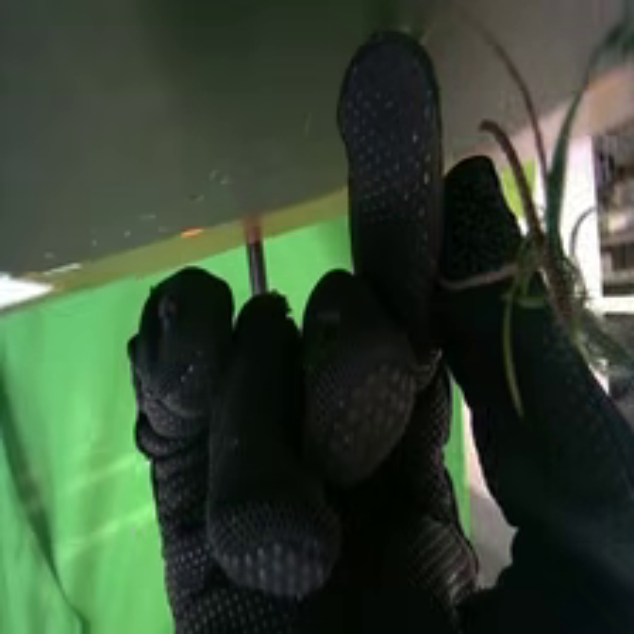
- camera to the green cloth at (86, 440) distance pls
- 1081mm
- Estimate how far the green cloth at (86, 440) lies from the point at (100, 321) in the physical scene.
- 233mm
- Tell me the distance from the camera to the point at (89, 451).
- 1085mm
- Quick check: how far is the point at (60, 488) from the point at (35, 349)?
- 272mm
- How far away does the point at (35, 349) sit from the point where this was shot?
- 1039mm
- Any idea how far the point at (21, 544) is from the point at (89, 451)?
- 242mm
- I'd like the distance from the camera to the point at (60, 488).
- 1062mm
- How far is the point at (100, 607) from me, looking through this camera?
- 1113mm
